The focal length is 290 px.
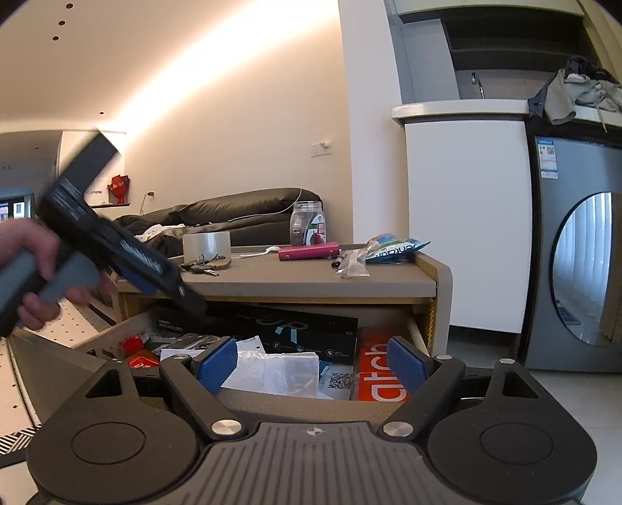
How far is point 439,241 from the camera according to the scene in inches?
37.95

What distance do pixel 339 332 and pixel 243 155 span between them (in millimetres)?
2205

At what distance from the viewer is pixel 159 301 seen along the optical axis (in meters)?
0.38

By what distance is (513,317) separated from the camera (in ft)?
2.76

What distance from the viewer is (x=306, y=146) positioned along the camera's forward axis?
73.18 inches

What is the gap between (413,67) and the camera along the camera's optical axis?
45.40 inches

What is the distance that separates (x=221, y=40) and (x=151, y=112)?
1.49m

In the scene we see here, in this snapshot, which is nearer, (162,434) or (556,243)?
(162,434)

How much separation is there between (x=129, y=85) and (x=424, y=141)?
3.86m

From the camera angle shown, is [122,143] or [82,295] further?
[122,143]

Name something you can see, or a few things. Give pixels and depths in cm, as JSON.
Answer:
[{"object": "drawer", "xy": [296, 404], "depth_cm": 11.4}]

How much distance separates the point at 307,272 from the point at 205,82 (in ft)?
9.64

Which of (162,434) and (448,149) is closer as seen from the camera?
(162,434)

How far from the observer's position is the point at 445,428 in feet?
0.17

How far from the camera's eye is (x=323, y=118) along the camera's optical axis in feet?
5.73

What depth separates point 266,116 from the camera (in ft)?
6.53

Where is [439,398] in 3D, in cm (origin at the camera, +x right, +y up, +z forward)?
(3.5, -3.4, 6.9)

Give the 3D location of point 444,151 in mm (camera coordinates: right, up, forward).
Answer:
(470, 442, 883)
